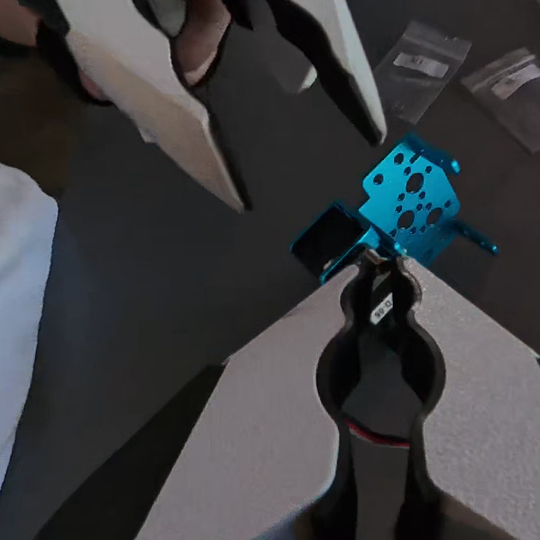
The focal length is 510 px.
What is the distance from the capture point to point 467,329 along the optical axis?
0.097 m

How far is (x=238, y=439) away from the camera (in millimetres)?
81

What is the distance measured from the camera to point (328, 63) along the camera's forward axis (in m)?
0.164

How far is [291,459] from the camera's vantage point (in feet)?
0.248

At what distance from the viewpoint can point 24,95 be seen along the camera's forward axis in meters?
0.352

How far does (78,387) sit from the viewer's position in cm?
23.2
